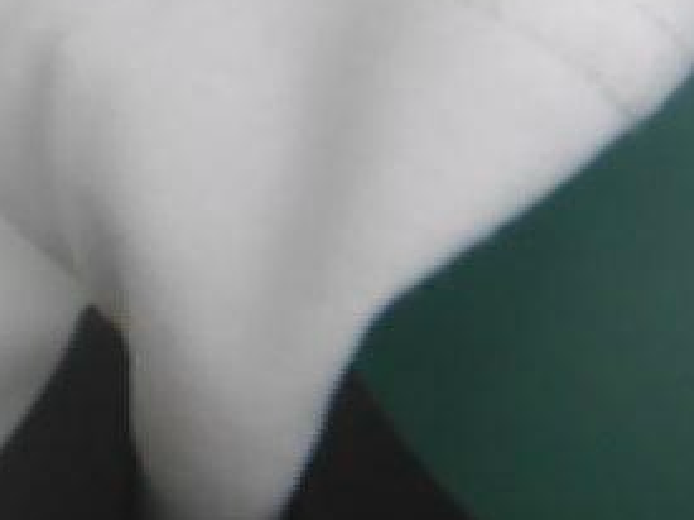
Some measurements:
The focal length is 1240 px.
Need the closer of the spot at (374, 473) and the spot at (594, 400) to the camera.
The spot at (374, 473).
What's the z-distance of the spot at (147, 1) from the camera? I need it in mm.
120 mm.
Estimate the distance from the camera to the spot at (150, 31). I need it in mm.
118 mm.
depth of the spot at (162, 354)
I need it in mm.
108 mm.
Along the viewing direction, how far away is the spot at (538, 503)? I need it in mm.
204 mm.
